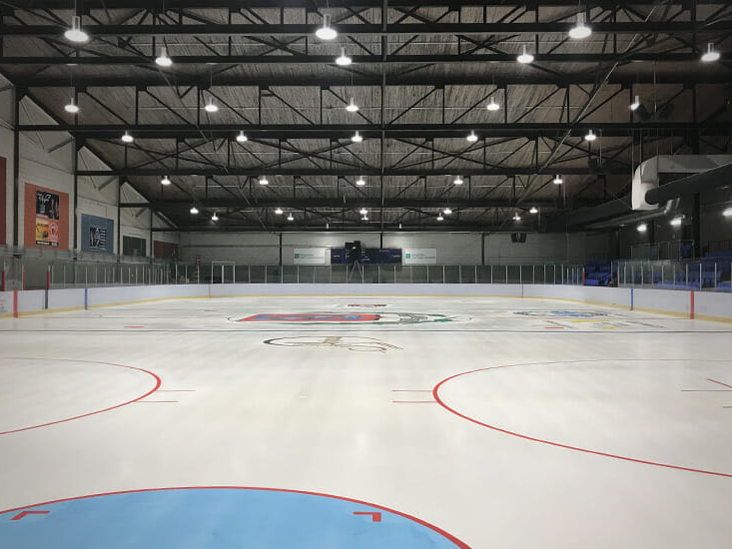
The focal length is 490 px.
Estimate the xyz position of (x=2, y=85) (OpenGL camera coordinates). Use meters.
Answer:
(-16.88, 8.79, -22.57)

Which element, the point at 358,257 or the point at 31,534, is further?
the point at 358,257

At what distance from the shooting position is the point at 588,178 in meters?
35.6

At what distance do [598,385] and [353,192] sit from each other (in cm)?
3190

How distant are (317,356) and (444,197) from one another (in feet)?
98.2

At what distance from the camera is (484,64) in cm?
2006

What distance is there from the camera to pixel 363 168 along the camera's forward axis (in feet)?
100.0

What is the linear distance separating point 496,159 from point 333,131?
1304cm

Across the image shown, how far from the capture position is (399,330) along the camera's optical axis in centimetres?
1335

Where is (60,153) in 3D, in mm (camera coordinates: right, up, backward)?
(-17168, 6815, -27363)

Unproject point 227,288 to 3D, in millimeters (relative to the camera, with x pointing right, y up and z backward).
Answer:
(-9924, -1037, -35021)

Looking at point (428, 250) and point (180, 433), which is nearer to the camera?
point (180, 433)

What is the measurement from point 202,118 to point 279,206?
9.54 m

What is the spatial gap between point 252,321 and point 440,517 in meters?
13.9

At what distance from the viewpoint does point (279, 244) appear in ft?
146

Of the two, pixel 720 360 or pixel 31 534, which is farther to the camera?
pixel 720 360

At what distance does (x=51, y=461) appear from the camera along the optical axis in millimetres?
3794

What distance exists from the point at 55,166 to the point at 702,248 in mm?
38161

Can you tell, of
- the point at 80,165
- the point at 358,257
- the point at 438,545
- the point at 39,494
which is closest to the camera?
the point at 438,545

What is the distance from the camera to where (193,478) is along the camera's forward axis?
11.4 feet

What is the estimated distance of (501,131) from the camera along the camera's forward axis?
2165 cm

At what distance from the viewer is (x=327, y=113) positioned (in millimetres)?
24018

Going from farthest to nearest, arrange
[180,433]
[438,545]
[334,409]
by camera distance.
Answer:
1. [334,409]
2. [180,433]
3. [438,545]
